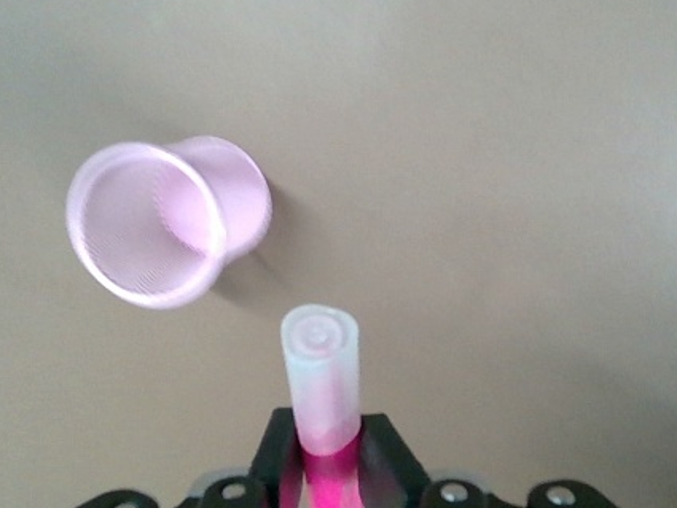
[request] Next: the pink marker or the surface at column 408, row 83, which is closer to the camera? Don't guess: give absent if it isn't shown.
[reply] The pink marker
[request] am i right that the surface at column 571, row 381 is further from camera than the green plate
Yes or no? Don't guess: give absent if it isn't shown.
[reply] absent
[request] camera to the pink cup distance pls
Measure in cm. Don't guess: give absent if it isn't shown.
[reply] 42.3 cm
